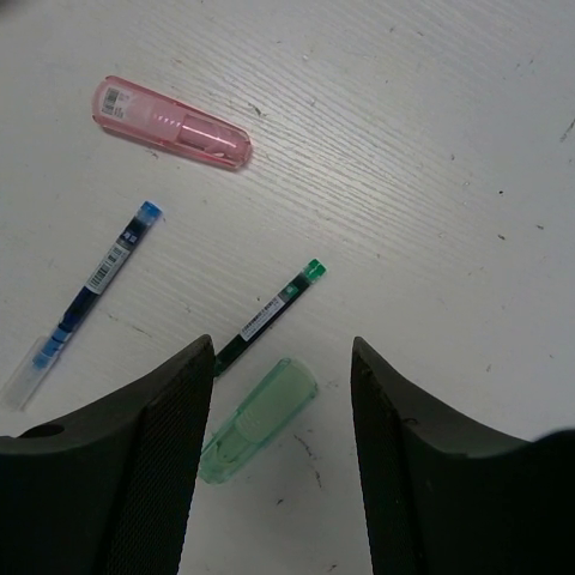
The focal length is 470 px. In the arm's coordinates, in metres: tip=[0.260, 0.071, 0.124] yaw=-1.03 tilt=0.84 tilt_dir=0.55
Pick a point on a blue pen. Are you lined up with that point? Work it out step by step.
Blue pen: at (41, 358)
Spot straight below the gripper: (291, 315)
Offset right in the picture: about -0.140 m
Offset up in the picture: about -0.026 m
Picture right, in the arm's axes = (cos(yaw), sin(yaw)) = (cos(-1.03), sin(-1.03)) = (0.515, -0.857)
Picture up, in the arm's axes = (-sin(yaw), cos(yaw)) = (0.857, 0.515)
Move = offset right * picture right + offset up * picture up = -0.140 * (0.515, -0.857) + (-0.026) * (0.857, 0.515) = (-0.094, 0.107) m
Target = tip + move = (0.260, 0.071) + (-0.094, 0.107) = (0.166, 0.178) m
Length of the move = sqrt((-0.094)^2 + 0.107^2) = 0.142 m
Lined up (within 0.02 m)? 0.142 >= 0.02, so no
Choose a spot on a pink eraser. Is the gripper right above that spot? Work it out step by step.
Pink eraser: at (131, 110)
Spot straight below the gripper: (291, 315)
Offset right in the picture: about -0.085 m
Offset up in the picture: about 0.108 m
Picture right, in the arm's axes = (cos(yaw), sin(yaw)) = (cos(-1.03), sin(-1.03)) = (0.515, -0.857)
Picture up, in the arm's axes = (-sin(yaw), cos(yaw)) = (0.857, 0.515)
Move = offset right * picture right + offset up * picture up = -0.085 * (0.515, -0.857) + 0.108 * (0.857, 0.515) = (0.049, 0.128) m
Target = tip + move = (0.260, 0.071) + (0.049, 0.128) = (0.309, 0.199) m
Length of the move = sqrt(0.049^2 + 0.128^2) = 0.137 m
Lined up (within 0.02 m)? 0.137 >= 0.02, so no
